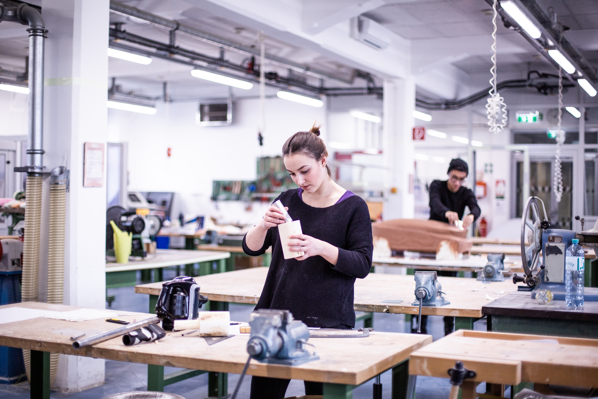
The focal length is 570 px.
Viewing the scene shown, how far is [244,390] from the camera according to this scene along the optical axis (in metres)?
3.96

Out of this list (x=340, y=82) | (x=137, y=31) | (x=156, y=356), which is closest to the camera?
(x=156, y=356)

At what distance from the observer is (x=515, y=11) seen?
5.38 meters

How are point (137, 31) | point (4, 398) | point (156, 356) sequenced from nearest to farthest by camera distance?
point (156, 356), point (4, 398), point (137, 31)

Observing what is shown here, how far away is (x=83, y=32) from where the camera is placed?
3908 mm

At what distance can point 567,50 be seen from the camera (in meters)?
7.88

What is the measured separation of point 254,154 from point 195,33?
18.7 ft

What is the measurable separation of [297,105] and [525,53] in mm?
4673

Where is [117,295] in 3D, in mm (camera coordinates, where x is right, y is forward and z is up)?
(-2397, 7582, -1266)

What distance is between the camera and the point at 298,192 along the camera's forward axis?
2340 mm

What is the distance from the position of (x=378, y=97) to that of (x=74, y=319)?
388 inches

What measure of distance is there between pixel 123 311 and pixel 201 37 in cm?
534

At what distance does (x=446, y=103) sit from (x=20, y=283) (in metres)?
9.22

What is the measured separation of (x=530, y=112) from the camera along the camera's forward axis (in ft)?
27.7

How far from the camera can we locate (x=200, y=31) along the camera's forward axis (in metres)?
7.21

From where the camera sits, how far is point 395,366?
2016 mm

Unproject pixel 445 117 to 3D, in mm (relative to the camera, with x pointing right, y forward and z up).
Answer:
(3524, 13820, 1968)

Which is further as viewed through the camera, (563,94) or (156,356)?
(563,94)

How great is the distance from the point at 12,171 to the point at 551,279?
512 centimetres

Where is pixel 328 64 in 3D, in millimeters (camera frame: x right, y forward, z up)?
(540, 10586, 2494)

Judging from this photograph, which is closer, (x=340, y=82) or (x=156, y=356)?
(x=156, y=356)

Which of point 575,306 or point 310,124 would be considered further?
point 310,124

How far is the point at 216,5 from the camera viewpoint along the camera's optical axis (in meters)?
5.25
